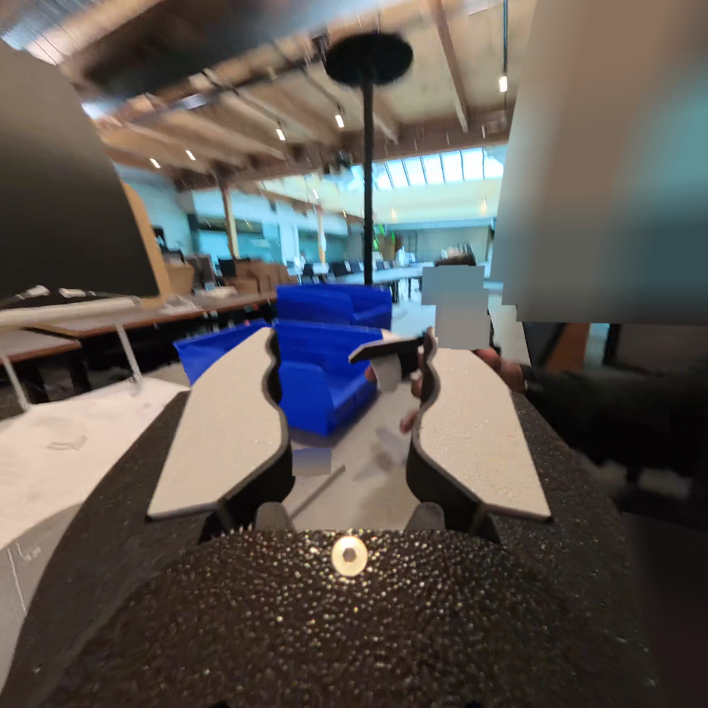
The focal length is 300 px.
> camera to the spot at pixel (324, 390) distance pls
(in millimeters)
373 mm.
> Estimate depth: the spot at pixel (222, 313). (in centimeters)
220.5 cm.
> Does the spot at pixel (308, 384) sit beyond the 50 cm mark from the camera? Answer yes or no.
No.
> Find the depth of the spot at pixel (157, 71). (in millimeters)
2473 mm.
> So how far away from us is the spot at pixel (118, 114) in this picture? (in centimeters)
428.1 cm.
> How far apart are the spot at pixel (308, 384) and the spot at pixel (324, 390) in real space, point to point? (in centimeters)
2.3 cm.
